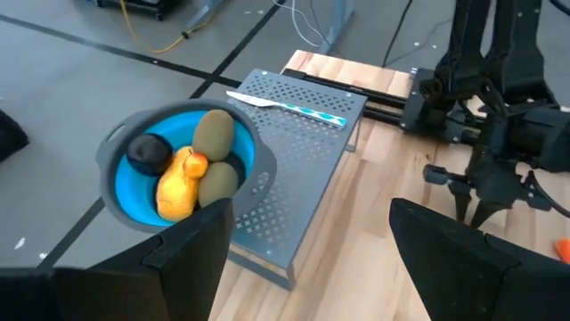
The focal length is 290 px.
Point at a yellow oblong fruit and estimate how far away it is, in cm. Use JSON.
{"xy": [176, 193], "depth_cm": 35.8}
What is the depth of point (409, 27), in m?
2.27
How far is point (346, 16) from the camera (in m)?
2.25
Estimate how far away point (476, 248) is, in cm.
6.7
